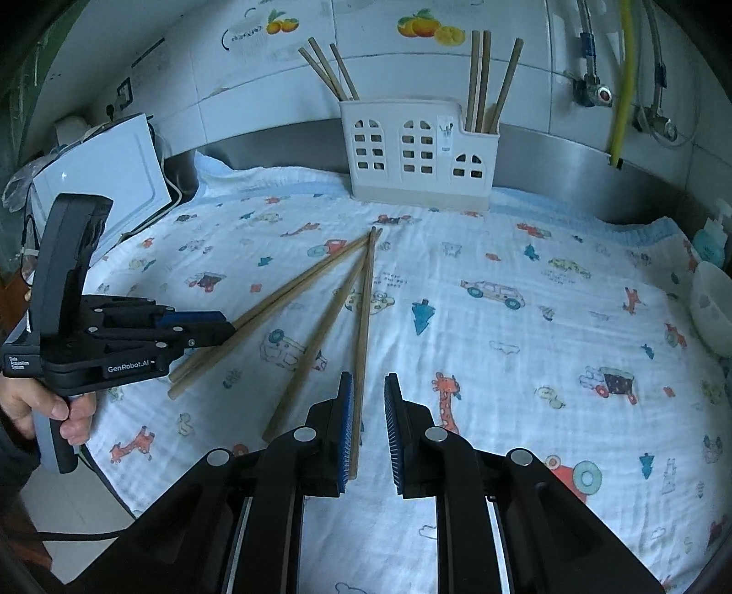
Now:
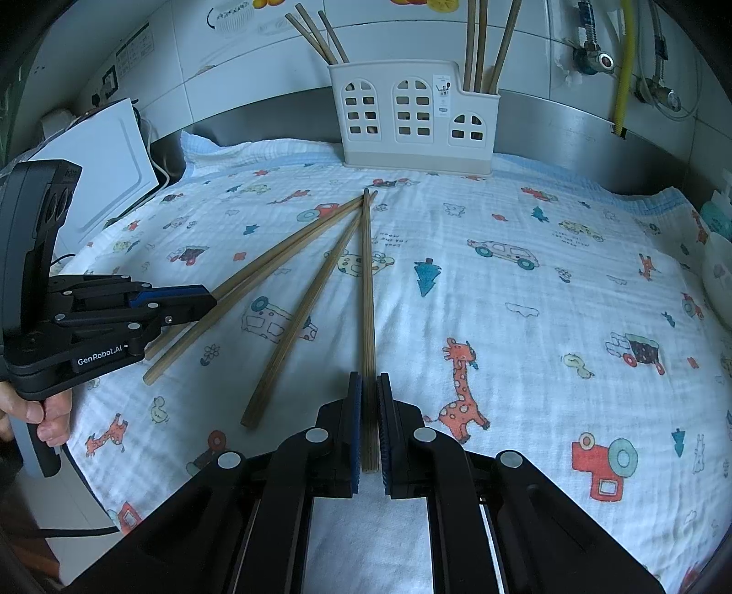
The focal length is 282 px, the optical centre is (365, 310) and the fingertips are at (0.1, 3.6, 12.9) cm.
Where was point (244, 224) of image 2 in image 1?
[258, 255]
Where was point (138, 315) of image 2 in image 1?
[164, 336]
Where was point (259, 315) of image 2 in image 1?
[276, 346]
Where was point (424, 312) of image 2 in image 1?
[418, 349]
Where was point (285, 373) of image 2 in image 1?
[300, 399]
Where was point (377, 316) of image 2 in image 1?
[377, 352]
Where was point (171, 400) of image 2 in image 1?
[197, 417]
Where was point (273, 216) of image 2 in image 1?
[285, 249]
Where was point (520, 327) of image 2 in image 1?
[500, 363]
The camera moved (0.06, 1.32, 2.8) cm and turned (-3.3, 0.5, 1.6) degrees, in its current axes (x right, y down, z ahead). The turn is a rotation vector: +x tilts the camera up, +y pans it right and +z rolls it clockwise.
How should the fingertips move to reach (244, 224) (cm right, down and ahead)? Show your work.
Match in image 1: (258, 255)
Lens distortion: too large to triangulate
Depth: about 25.5 cm
Right of the camera: about -12.2 cm
Down from the camera: about -8.7 cm
Offset = (right, down, depth) - fingertips = (-12.2, -8.7, 25.5) - (0.1, 3.6, 12.9) = (-12.3, -12.3, 12.6) cm
Between the fingers? no
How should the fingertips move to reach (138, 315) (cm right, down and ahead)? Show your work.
Match in image 1: (164, 336)
Lens distortion: too large to triangulate
Depth: about 11.6 cm
Right of the camera: about -12.3 cm
Down from the camera: about 0.3 cm
Offset = (right, down, depth) - fingertips = (-12.3, 0.3, 11.6) - (0.1, 3.6, 12.9) = (-12.4, -3.3, -1.3) cm
Between the fingers? no
